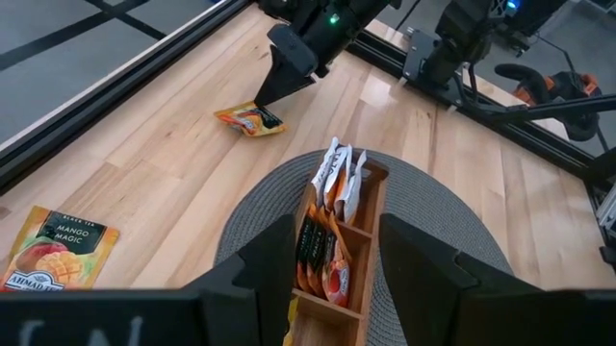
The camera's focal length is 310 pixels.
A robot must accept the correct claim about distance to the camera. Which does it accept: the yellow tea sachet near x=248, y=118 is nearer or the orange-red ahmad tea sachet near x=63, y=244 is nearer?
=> The orange-red ahmad tea sachet is nearer.
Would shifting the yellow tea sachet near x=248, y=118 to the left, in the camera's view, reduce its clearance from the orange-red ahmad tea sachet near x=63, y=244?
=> Yes.
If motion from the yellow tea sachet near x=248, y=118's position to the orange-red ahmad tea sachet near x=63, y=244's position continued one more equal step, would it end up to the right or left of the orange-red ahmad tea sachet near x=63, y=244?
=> Left.
